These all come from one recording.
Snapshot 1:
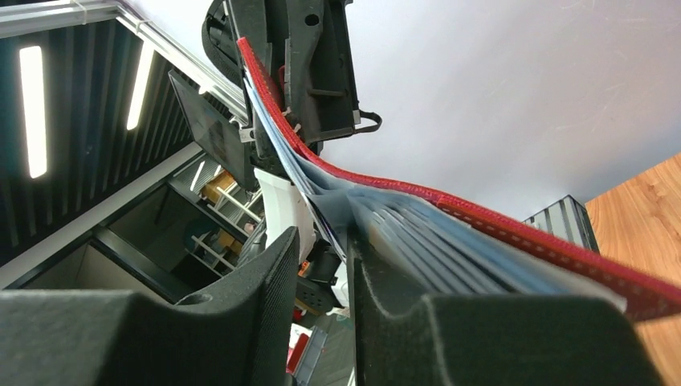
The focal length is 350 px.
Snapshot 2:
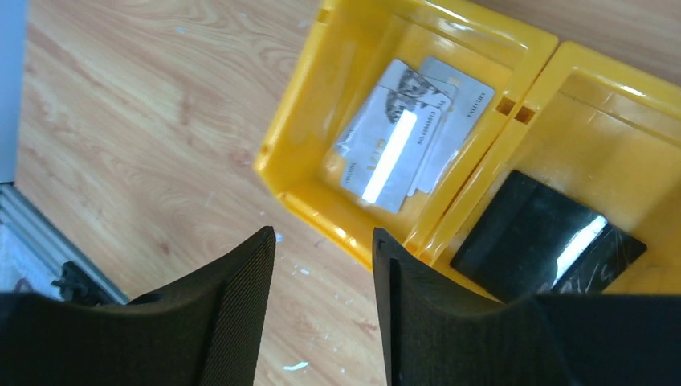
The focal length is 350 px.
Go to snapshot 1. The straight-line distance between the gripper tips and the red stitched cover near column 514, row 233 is 7.6cm.
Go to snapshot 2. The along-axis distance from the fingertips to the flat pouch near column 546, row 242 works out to 4.1cm.
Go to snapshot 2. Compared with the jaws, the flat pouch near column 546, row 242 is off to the right.
